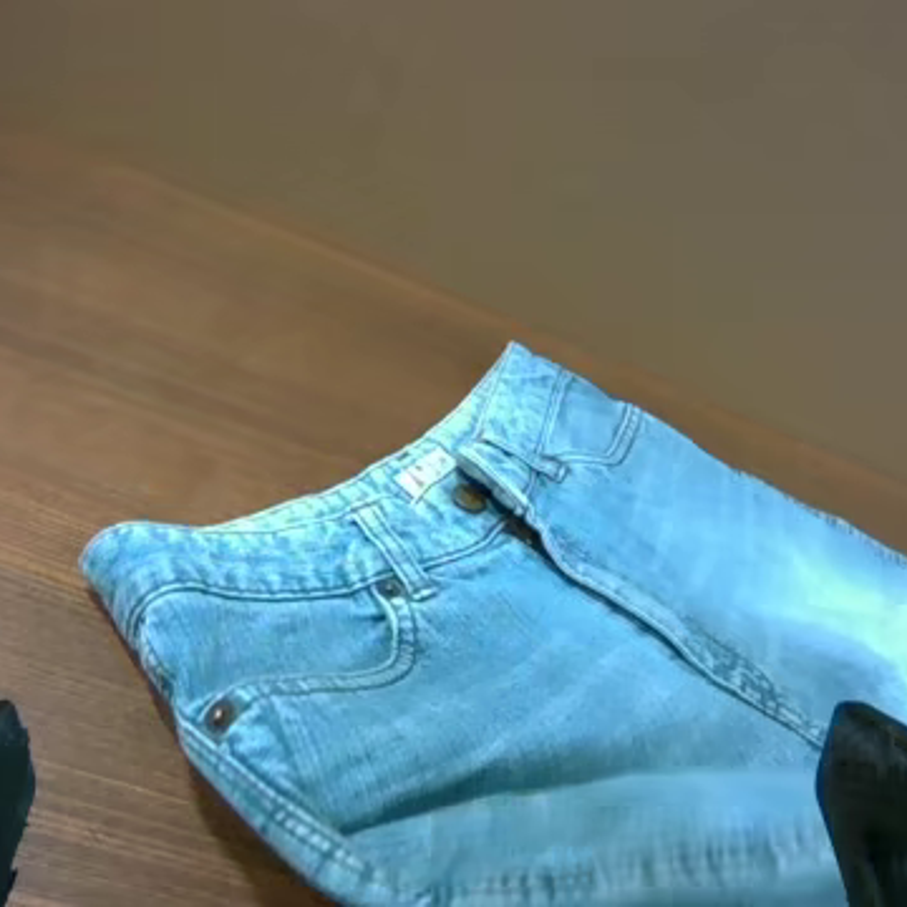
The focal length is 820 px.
Need the left-right offset of the waistband at (384, 527) wrt the fingertips. Measure in m.

left: 0.021 m

What depth does the camera see the waistband at (384, 527) at? Measure in m.

0.361 m

